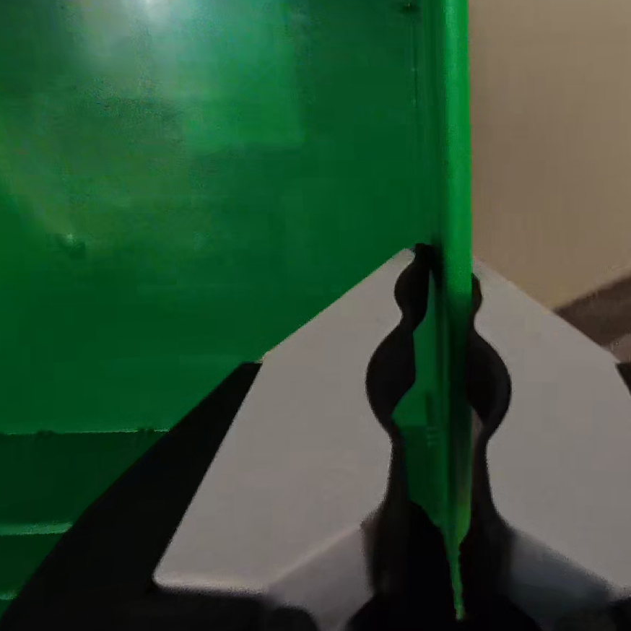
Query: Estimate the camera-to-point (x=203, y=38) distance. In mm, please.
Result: It's roughly 196mm from the lens.
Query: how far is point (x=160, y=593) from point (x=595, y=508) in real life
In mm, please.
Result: Roughly 51mm in a straight line.
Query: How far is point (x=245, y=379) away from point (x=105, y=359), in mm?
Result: I get 185mm.
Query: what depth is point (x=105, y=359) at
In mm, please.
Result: Roughly 268mm.
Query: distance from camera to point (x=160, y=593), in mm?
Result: The camera is 68mm from point (x=160, y=593).
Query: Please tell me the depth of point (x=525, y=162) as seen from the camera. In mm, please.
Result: It's roughly 251mm from the lens.
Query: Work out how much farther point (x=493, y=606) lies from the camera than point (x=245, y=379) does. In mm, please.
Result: 60mm more distance.
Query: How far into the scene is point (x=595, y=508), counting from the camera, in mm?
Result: 66mm.
